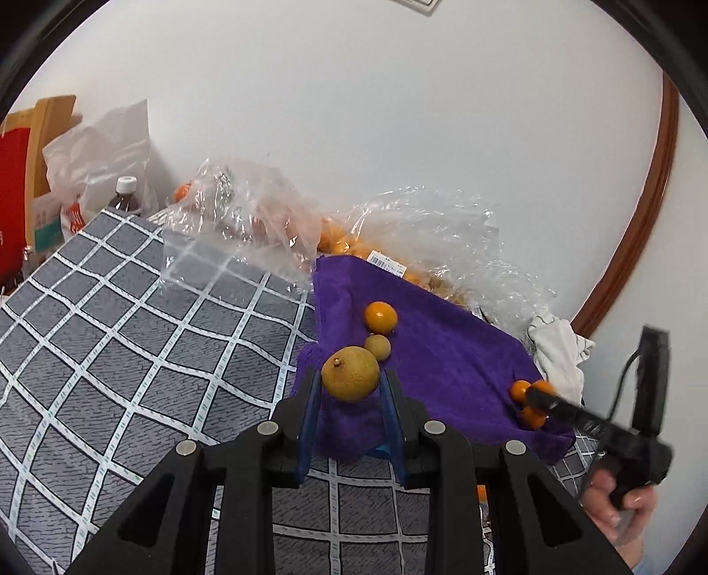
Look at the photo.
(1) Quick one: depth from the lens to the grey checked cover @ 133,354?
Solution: 5.2 in
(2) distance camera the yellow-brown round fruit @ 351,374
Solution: 4.6 in
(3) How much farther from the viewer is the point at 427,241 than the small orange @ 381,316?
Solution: 6.7 in
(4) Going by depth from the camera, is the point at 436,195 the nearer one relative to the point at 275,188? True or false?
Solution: false
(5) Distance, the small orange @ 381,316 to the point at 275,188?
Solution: 8.1 in
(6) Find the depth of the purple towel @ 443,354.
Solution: 12.2 in
